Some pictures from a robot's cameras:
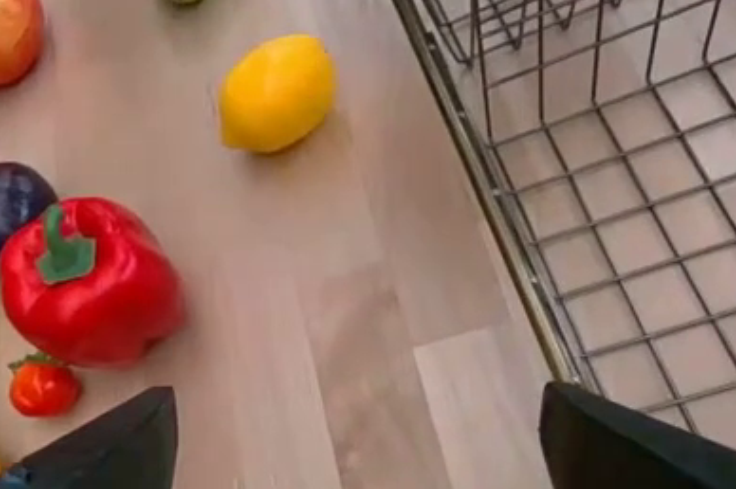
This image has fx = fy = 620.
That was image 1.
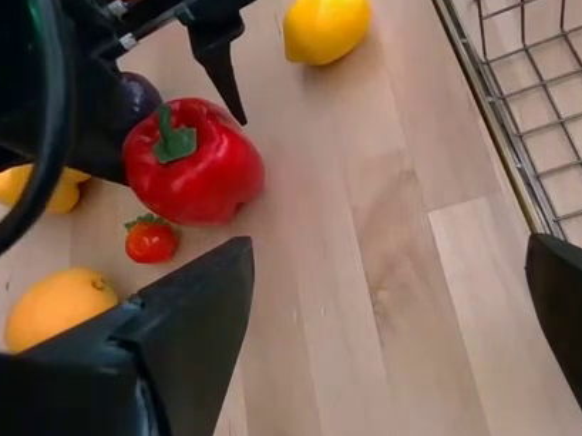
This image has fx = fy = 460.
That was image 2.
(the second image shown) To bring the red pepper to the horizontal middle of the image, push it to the right.
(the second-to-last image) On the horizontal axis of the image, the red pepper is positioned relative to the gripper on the left.
